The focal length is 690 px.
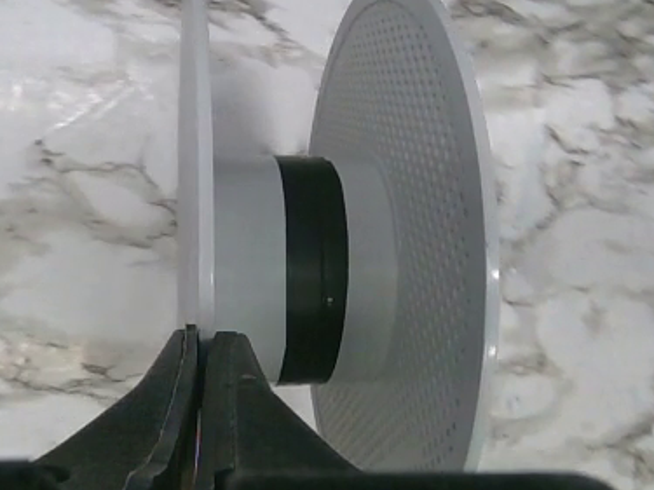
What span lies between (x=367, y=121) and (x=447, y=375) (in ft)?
0.283

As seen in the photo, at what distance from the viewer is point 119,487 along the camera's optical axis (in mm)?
67

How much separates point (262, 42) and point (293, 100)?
0.110 ft

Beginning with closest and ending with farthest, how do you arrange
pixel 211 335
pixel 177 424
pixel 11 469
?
pixel 11 469, pixel 177 424, pixel 211 335

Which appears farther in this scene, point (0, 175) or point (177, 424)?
point (0, 175)

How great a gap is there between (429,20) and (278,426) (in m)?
0.124

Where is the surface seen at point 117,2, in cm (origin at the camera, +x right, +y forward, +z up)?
(-10.6, 33.6, 12.2)

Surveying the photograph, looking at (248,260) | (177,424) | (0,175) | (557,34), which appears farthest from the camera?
(557,34)

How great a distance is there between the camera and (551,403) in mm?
417

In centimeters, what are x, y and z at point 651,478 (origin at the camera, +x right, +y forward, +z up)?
(19.6, 43.8, -14.3)

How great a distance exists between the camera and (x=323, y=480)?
0.034 metres

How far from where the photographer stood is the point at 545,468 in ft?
1.384

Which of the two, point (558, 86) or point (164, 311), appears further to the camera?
point (558, 86)

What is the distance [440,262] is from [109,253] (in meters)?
0.226

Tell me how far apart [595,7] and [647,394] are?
22.6cm

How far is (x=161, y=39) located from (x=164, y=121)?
4.1 cm

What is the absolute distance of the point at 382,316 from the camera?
7.68 inches

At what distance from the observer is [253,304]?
0.188 m

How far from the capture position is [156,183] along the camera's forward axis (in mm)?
350

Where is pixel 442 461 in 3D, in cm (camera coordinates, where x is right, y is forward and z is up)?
(2.7, 16.5, -5.2)

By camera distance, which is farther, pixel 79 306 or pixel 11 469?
pixel 79 306

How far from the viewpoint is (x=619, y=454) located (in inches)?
16.97

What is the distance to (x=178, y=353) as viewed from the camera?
0.124 m
